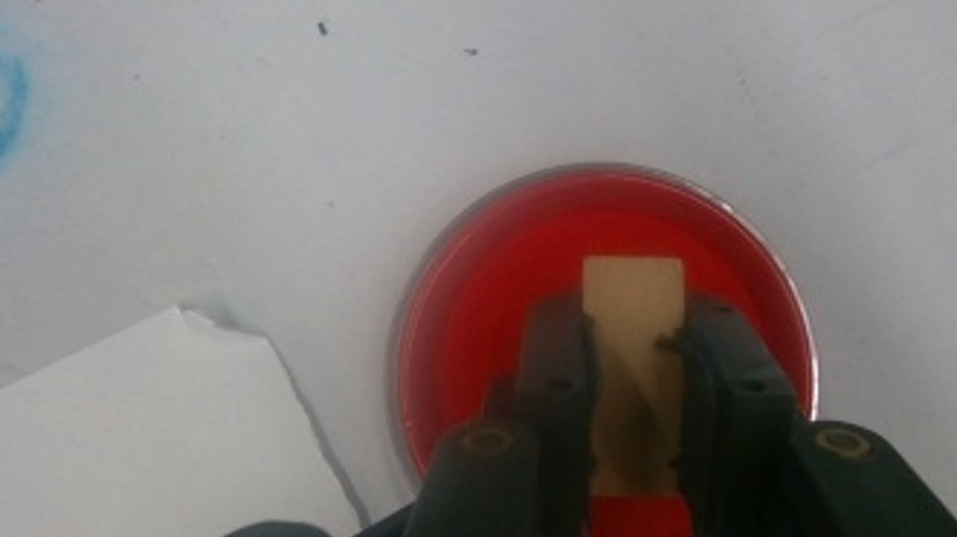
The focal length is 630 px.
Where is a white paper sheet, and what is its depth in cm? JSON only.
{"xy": [143, 451], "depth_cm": 12.0}
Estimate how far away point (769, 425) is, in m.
0.074
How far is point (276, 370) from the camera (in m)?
0.123
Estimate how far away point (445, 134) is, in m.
0.131
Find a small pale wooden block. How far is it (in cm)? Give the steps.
Position in the image: (630, 285)
Edges: (633, 259), (633, 492)
Apparent span = 492 - 259 = 233 px
Real span ~ 3.4 cm
Depth = focal length * real span / apparent span = 630 * 3.4 / 233 = 9.2 cm
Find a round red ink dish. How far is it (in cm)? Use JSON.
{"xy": [575, 213], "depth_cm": 11.9}
